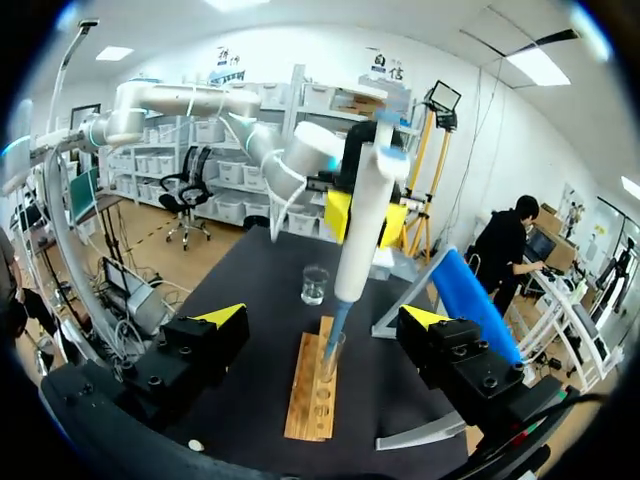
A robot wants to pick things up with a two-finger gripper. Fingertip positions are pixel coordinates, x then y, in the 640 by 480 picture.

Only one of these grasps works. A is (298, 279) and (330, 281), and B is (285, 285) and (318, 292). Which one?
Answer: A

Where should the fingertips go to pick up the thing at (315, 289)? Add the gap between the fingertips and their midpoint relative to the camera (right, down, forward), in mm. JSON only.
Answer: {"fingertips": [[298, 280], [330, 286]], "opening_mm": 84, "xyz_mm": [-25, 128, 526]}

